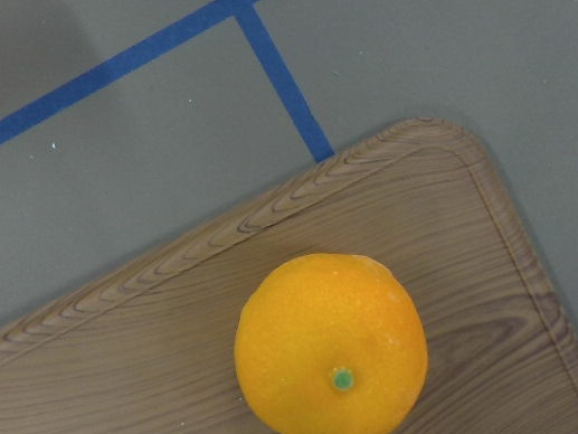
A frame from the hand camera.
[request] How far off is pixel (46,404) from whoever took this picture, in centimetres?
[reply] Looks like 22.9 cm.
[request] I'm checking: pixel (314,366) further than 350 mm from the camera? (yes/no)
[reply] No.
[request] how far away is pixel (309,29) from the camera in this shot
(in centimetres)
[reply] Maybe 24.2 cm.
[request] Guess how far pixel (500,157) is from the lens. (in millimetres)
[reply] About 249 mm from the camera.
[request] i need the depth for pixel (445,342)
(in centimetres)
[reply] Estimated at 23.9 cm.
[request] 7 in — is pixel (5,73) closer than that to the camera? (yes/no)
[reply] No.
